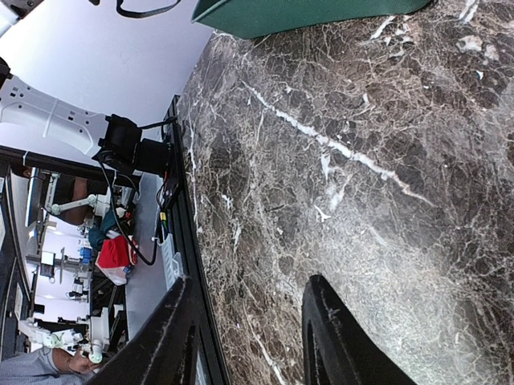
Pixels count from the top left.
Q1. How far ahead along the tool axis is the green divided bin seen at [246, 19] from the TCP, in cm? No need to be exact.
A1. 27 cm from the fingertips.

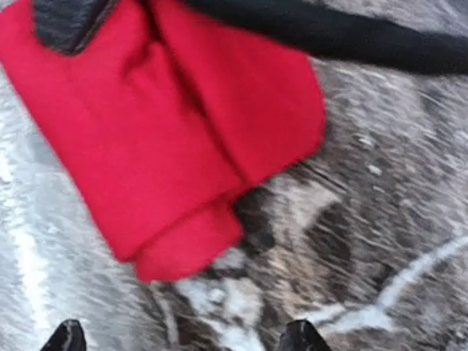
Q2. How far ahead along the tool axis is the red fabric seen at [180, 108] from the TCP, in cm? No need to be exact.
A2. 5 cm from the fingertips.

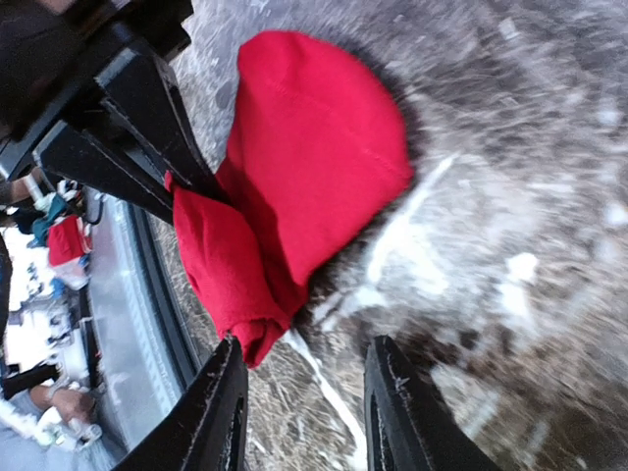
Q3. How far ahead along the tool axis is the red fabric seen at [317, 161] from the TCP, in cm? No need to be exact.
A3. 5 cm from the fingertips.

